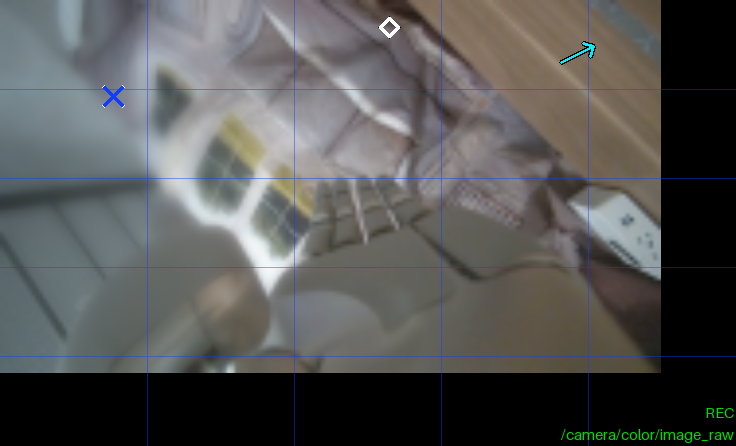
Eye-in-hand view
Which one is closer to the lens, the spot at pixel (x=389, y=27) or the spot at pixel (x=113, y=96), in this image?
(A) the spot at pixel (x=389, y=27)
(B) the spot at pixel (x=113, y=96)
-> (A)
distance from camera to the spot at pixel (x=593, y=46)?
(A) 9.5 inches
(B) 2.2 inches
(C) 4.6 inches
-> (A)
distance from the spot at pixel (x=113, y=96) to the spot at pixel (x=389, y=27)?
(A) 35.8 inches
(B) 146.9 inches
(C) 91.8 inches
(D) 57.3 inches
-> (A)
